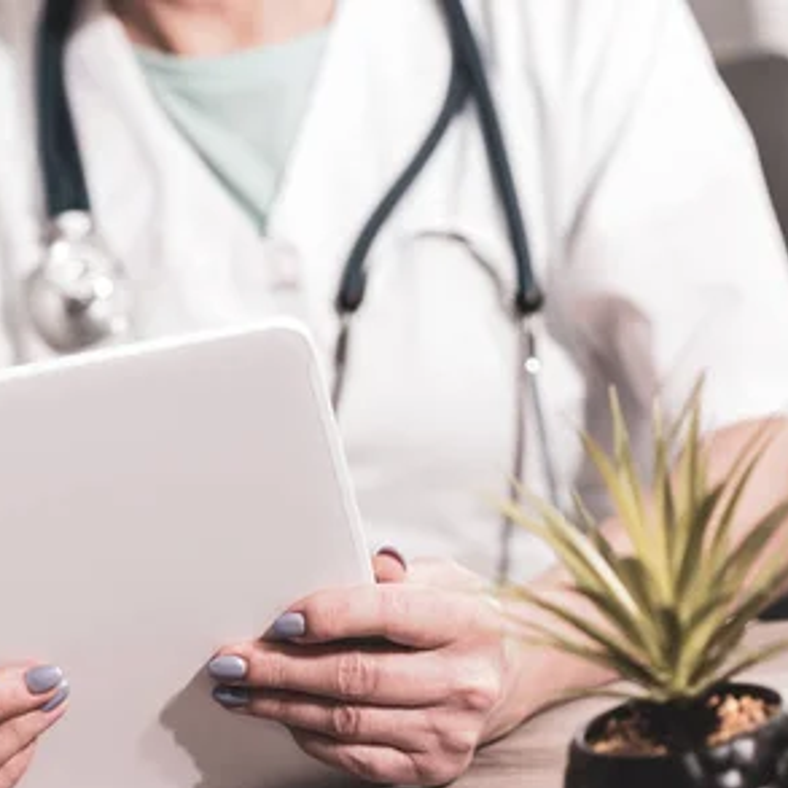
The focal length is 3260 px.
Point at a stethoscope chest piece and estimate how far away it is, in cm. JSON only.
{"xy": [76, 286], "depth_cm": 174.0}
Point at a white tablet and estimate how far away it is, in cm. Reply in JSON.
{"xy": [119, 560], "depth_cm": 134.9}
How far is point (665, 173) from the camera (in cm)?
169.3
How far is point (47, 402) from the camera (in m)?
1.318
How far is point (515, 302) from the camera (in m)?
1.720
